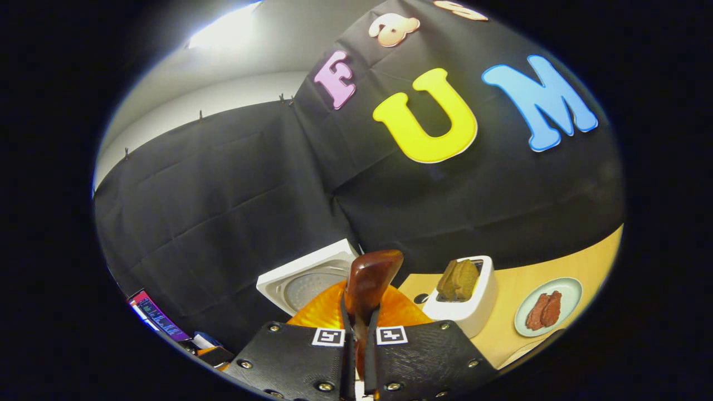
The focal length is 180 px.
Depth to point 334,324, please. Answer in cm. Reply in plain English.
From the viewpoint of this photo, point 334,324 is 7.5 cm away.
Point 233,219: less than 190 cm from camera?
yes
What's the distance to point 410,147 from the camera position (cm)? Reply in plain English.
Along the camera's viewing axis, point 410,147 is 51.6 cm out.
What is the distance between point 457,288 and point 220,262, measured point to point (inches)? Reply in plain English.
As the crow flies, point 457,288 to point 220,262 is 43.2 in.
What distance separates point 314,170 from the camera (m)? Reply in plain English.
From the lens, point 314,170 is about 0.797 m away.
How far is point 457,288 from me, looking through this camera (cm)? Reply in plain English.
The distance between the lens and point 457,288 is 27.4 cm.
